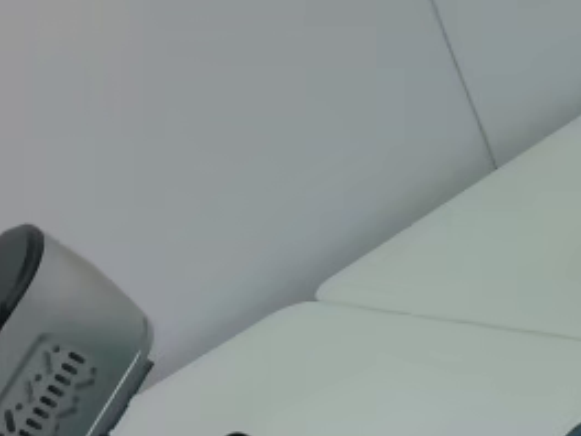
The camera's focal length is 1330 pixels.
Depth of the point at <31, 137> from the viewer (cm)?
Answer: Approximately 90 centimetres.
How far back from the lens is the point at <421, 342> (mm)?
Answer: Approximately 786 millimetres.
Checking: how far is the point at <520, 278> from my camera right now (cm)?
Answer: Approximately 81 centimetres.
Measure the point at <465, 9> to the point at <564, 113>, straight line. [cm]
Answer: Approximately 13 centimetres.
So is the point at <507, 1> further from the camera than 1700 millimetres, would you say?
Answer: No.
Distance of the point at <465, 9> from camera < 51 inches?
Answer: Yes.
